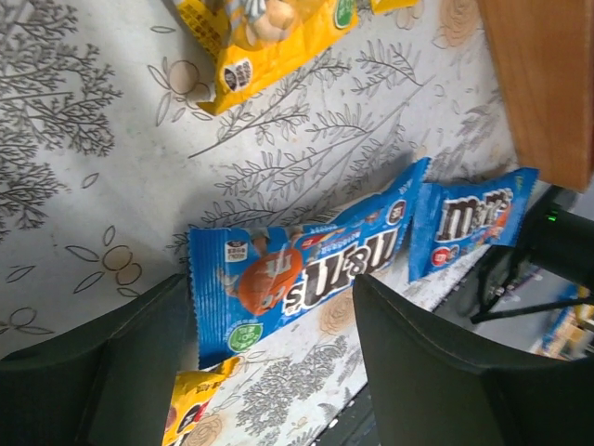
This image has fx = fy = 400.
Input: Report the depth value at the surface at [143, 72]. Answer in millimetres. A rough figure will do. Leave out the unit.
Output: 110
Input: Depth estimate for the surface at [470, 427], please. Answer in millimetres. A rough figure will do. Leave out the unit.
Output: 62
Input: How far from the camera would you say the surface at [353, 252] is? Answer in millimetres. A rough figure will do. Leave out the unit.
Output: 195
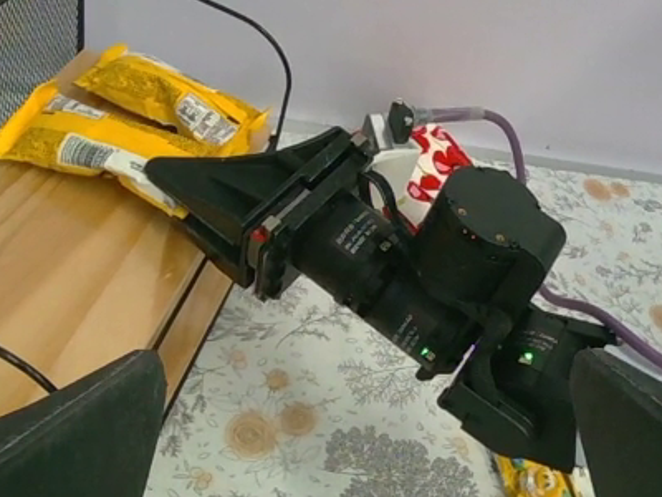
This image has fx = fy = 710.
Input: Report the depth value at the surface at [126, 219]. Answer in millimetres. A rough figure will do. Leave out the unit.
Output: 444
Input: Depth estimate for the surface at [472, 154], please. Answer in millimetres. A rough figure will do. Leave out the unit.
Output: 870
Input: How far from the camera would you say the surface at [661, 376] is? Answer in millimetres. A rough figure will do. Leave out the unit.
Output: 361
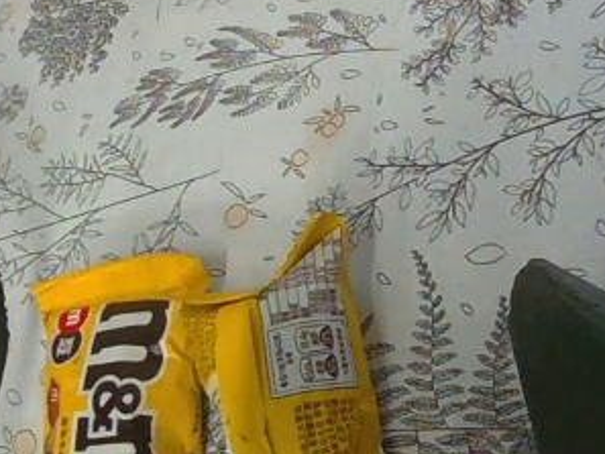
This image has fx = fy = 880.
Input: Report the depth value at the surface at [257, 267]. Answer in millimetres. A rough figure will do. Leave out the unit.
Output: 271
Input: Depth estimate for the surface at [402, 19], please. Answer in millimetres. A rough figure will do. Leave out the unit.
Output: 269
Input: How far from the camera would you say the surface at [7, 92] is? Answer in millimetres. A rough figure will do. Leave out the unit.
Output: 358
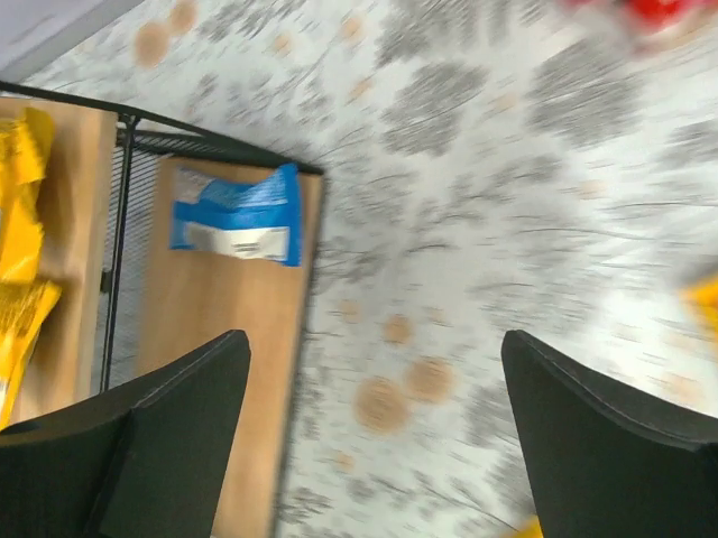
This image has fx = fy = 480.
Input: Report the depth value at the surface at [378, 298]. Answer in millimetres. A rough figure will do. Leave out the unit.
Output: 325
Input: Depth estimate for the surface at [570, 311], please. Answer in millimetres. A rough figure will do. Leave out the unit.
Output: 270
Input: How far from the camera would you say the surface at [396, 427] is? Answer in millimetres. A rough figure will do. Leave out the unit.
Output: 321
